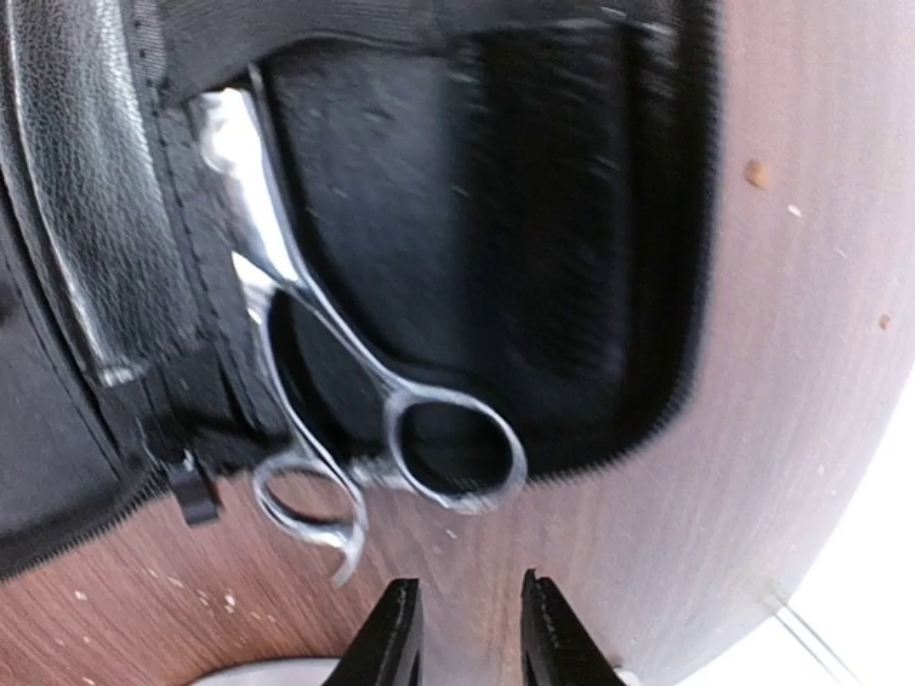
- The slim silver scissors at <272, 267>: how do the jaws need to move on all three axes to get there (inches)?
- Left: 1.4 in, up: 2.6 in and forward: 0.5 in
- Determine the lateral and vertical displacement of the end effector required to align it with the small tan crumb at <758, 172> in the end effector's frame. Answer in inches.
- Right: 3.5 in and up: 3.3 in
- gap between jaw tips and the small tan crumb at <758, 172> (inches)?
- Roughly 5.6 in
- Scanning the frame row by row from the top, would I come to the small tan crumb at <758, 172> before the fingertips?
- Yes
